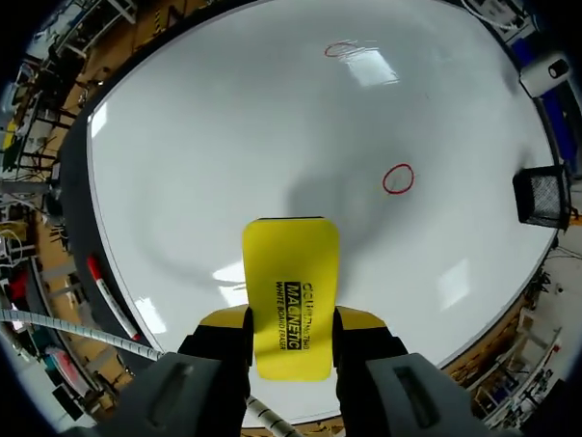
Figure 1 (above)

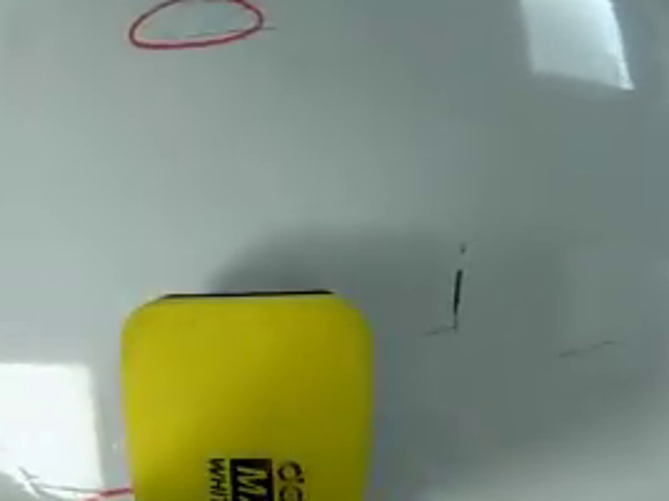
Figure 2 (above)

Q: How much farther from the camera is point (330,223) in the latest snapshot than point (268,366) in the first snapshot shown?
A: 50 mm
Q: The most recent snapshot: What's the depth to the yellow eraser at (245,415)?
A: 88 mm
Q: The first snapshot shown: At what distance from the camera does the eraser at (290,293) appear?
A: 92 mm
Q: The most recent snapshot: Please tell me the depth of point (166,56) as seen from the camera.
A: 145 mm
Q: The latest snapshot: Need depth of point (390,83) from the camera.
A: 150 mm
